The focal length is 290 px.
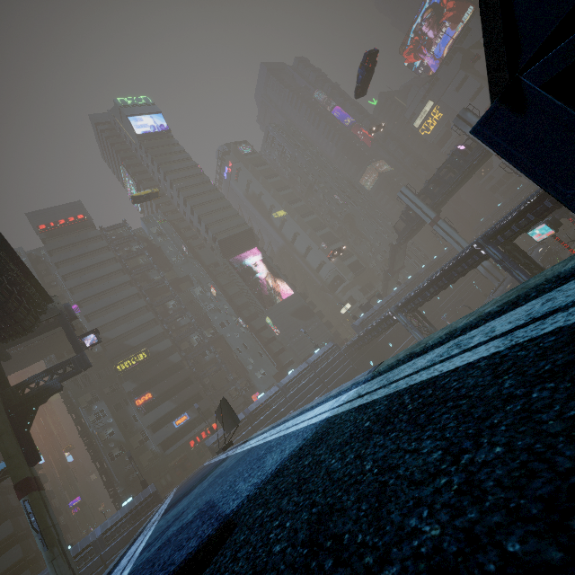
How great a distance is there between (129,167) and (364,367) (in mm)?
74424

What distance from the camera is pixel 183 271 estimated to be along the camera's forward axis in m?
60.3

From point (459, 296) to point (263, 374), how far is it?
146ft

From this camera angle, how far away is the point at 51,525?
63.8 ft

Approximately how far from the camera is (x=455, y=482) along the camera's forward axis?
0.92 meters

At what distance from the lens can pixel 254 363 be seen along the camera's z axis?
178ft

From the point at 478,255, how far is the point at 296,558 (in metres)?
31.2

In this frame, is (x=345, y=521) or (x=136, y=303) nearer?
(x=345, y=521)

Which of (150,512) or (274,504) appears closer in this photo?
(274,504)

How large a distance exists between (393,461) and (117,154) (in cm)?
9441

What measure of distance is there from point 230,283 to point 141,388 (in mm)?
27564

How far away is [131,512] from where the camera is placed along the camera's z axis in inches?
1182

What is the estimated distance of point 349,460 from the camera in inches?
68.9

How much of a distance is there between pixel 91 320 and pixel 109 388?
11.6m

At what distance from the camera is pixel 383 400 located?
2.38m

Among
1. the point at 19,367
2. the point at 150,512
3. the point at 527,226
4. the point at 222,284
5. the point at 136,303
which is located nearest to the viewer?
the point at 527,226

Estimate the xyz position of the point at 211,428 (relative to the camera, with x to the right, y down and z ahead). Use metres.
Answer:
(-10.03, 18.58, 38.00)

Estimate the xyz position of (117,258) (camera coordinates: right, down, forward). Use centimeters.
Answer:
(-3412, -585, 5762)

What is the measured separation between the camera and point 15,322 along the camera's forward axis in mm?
20406

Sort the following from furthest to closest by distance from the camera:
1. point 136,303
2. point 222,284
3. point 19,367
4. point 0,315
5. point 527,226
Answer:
point 222,284 → point 136,303 → point 19,367 → point 527,226 → point 0,315

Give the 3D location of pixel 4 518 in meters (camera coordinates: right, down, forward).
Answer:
(-35.00, 28.57, 35.50)

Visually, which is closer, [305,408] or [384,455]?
[384,455]

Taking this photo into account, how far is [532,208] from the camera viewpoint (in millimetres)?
22391
